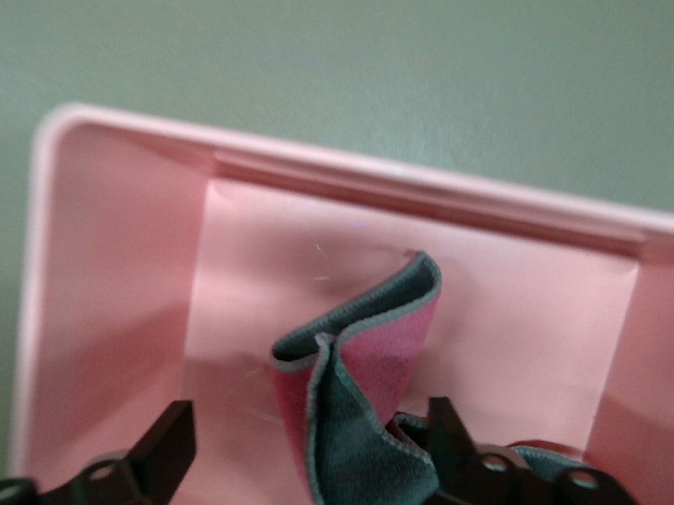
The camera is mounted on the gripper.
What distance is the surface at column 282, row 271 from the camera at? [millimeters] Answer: 214 millimeters.
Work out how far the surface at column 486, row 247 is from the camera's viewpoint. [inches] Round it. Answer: 8 inches.
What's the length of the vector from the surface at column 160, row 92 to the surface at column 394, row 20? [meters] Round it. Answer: 0.12 meters.
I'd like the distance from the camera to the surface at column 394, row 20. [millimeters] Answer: 200 millimeters.
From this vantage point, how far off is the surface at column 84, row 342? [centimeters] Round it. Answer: 15 centimeters.
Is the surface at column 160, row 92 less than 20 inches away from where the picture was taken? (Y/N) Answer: Y.
